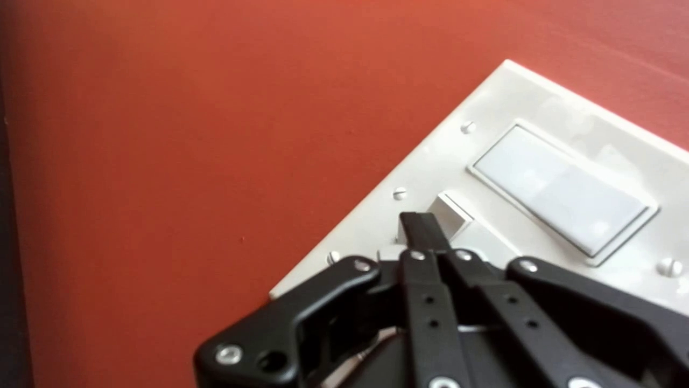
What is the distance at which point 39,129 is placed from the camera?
37.6cm

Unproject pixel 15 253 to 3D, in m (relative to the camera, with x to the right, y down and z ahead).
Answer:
(-0.230, 0.040, 0.275)

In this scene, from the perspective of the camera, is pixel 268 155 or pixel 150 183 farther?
pixel 150 183

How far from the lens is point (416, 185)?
0.188m

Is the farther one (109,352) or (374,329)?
(109,352)

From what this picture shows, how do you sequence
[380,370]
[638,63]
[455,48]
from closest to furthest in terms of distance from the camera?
[380,370], [638,63], [455,48]

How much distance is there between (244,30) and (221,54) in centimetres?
2.5

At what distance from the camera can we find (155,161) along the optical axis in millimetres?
285

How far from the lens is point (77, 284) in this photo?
26.6cm

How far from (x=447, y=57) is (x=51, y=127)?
36.4cm

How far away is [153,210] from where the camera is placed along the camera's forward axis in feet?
0.870

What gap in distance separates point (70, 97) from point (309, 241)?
320 mm

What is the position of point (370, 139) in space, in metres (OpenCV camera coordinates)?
(0.013, -0.031, 0.215)

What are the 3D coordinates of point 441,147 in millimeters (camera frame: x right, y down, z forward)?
(46, -23, 191)

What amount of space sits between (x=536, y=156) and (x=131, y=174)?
0.268 m

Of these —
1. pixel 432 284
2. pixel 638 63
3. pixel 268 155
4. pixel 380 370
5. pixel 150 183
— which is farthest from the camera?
pixel 150 183

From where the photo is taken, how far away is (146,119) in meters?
0.311

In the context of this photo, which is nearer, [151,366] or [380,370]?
[380,370]

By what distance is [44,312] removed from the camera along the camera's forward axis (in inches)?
10.47

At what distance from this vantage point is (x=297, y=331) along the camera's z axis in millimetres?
93

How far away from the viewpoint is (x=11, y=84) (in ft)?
1.463

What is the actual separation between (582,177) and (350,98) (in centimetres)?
12.9

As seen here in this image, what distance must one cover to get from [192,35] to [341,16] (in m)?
0.145
